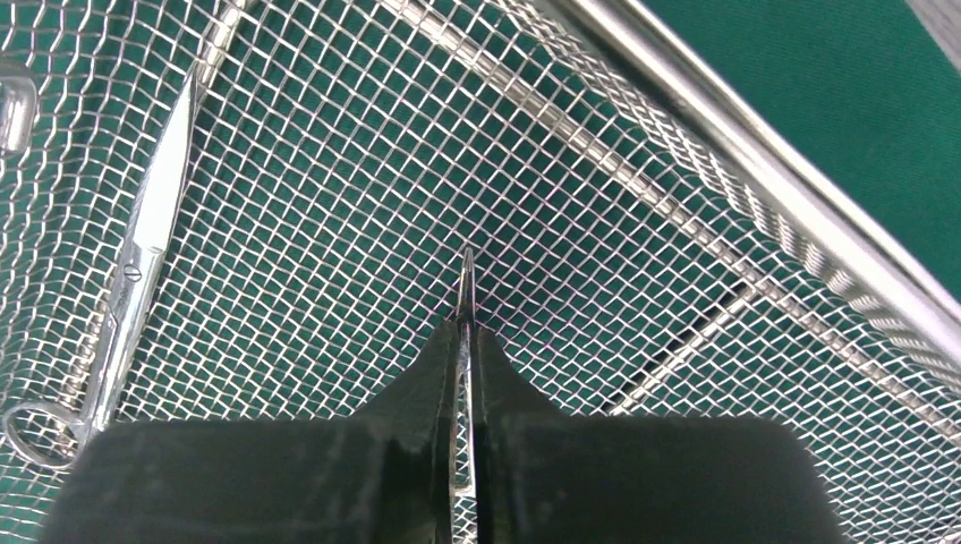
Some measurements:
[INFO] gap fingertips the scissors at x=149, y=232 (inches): 4
